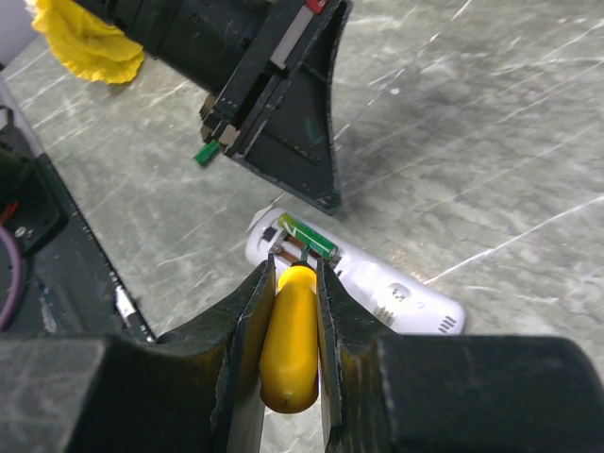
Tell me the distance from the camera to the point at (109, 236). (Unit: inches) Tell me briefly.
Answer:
The point at (109, 236) is at a depth of 12.7 inches.
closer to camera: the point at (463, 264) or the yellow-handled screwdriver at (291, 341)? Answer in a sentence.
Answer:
The point at (463, 264) and the yellow-handled screwdriver at (291, 341) differ in depth, and the closer of them is the yellow-handled screwdriver at (291, 341).
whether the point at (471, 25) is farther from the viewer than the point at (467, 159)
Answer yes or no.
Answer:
Yes
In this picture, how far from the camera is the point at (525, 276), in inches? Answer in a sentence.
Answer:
The estimated depth of the point at (525, 276) from the camera is 8.0 inches.
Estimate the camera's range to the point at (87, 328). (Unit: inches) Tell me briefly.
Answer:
The depth of the point at (87, 328) is 11.4 inches.
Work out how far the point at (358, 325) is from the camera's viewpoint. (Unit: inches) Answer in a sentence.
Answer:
In this image, the depth of the point at (358, 325) is roughly 3.3 inches.
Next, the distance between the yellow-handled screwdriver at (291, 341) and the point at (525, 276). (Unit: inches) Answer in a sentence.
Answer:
As the crow flies, the yellow-handled screwdriver at (291, 341) to the point at (525, 276) is 6.2 inches.
